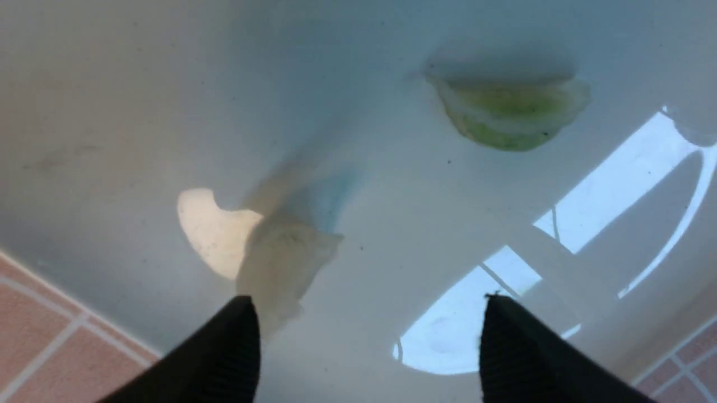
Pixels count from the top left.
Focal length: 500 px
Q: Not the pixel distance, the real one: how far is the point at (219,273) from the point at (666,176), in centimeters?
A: 16 centimeters
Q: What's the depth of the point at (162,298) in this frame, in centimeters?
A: 17 centimeters
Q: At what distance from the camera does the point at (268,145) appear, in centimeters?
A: 16 centimeters
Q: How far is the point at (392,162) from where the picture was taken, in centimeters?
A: 17 centimeters
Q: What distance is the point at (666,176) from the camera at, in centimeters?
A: 18 centimeters
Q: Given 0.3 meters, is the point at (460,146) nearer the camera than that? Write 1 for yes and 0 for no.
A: 1
